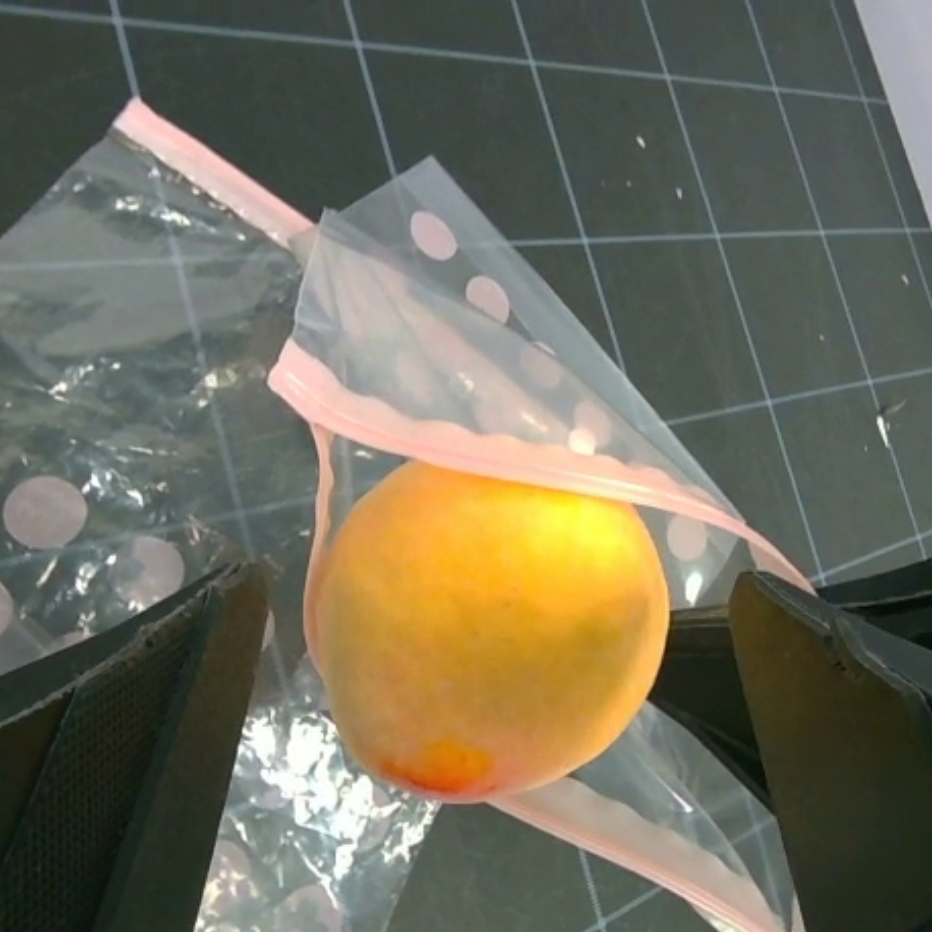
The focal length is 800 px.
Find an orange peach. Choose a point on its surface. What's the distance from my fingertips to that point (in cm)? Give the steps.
Where the fingertips would meet: pixel (498, 590), depth: about 14.9 cm
Orange peach: pixel (485, 621), depth: about 15.0 cm
Forward = object depth - fingertip depth = 15.0 - 14.9 = 0.1 cm
Right of the fingertips: about -0.3 cm
Down from the fingertips: about 0.6 cm
Total distance = sqrt(forward^2 + right^2 + down^2) = sqrt(0.1^2 + (-0.3)^2 + 0.6^2) = 0.7 cm
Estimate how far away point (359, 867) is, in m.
0.31
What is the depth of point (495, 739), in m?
0.15
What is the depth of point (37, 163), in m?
0.31
